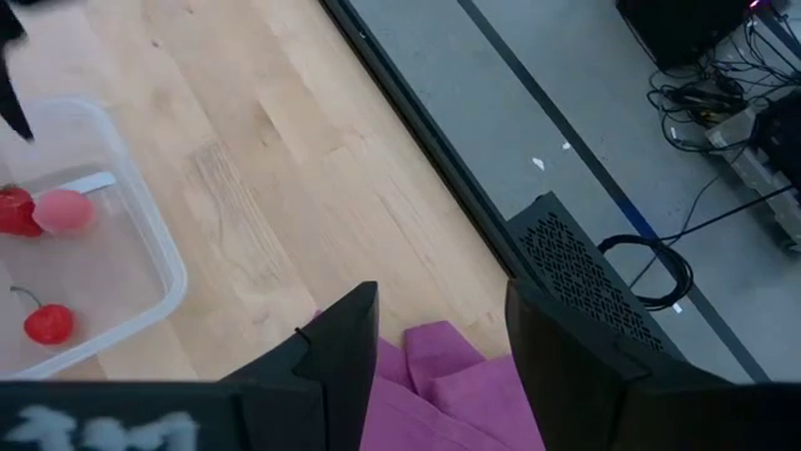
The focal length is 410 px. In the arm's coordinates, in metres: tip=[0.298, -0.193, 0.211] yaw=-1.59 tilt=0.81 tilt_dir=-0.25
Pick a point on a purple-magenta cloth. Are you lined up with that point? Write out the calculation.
Purple-magenta cloth: pixel (448, 402)
Where the gripper would land if lowered straight down: (348, 369)
Gap right in the image ~ 0.065 m
Gap up in the image ~ -0.024 m
Image right, in the arm's axes = (cos(yaw), sin(yaw)) = (cos(-1.59), sin(-1.59)) = (-0.019, -1.000)
Image up, in the arm's axes = (-sin(yaw), cos(yaw)) = (1.000, -0.019)
Move = gap right * image right + gap up * image up = 0.065 * (-0.019, -1.000) + (-0.024) * (1.000, -0.019) = (-0.025, -0.065) m
Target = tip + move = (0.298, -0.193) + (-0.025, -0.065) = (0.273, -0.258) m
Distance to move = sqrt((-0.025)**2 + (-0.065)**2) = 0.070 m
Lined up (within 0.02 m)? 0.070 >= 0.02, so no
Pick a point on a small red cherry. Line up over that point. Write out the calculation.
Small red cherry: pixel (48, 326)
Where the gripper would land if lowered straight down: (348, 369)
Gap right in the image ~ -0.190 m
Gap up in the image ~ 0.017 m
Image right, in the arm's axes = (cos(yaw), sin(yaw)) = (cos(-1.59), sin(-1.59)) = (-0.019, -1.000)
Image up, in the arm's axes = (-sin(yaw), cos(yaw)) = (1.000, -0.019)
Move = gap right * image right + gap up * image up = -0.190 * (-0.019, -1.000) + 0.017 * (1.000, -0.019) = (0.021, 0.190) m
Target = tip + move = (0.298, -0.193) + (0.021, 0.190) = (0.319, -0.003) m
Distance to move = sqrt(0.021**2 + 0.190**2) = 0.191 m
Lined up before the move (within 0.02 m)? 0.191 >= 0.02, so no
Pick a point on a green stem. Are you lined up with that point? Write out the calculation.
Green stem: pixel (15, 288)
Where the gripper would land if lowered straight down: (348, 369)
Gap right in the image ~ -0.225 m
Gap up in the image ~ 0.044 m
Image right, in the arm's axes = (cos(yaw), sin(yaw)) = (cos(-1.59), sin(-1.59)) = (-0.019, -1.000)
Image up, in the arm's axes = (-sin(yaw), cos(yaw)) = (1.000, -0.019)
Move = gap right * image right + gap up * image up = -0.225 * (-0.019, -1.000) + 0.044 * (1.000, -0.019) = (0.048, 0.224) m
Target = tip + move = (0.298, -0.193) + (0.048, 0.224) = (0.346, 0.031) m
Distance to move = sqrt(0.048**2 + 0.224**2) = 0.229 m
Lined up (within 0.02 m)? 0.229 >= 0.02, so no
